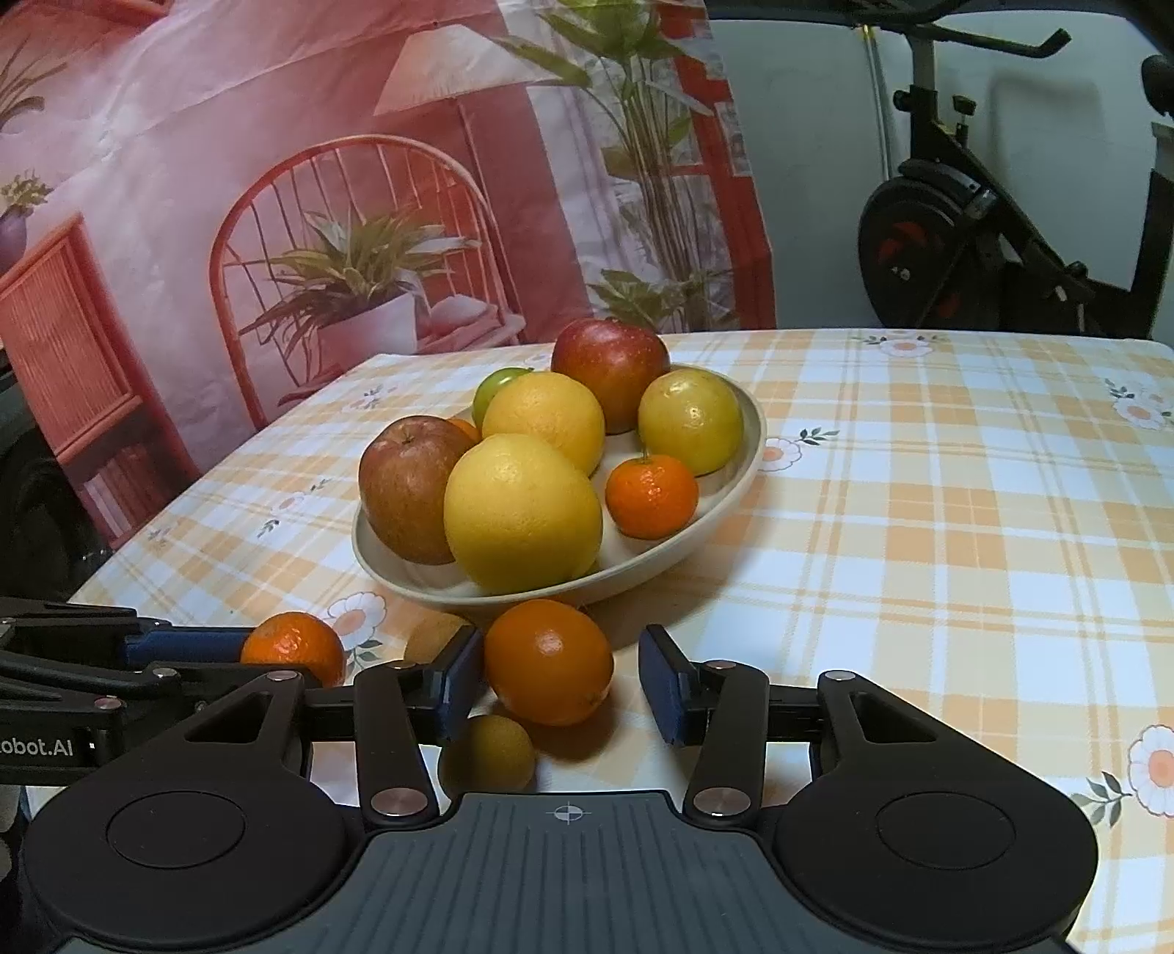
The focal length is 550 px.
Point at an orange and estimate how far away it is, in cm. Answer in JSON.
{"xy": [549, 661], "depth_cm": 13.0}
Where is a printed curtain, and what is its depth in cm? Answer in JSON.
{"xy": [331, 221], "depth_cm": 60.8}
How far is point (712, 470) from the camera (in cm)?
22.6
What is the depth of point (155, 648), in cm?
14.6
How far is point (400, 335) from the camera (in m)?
0.720
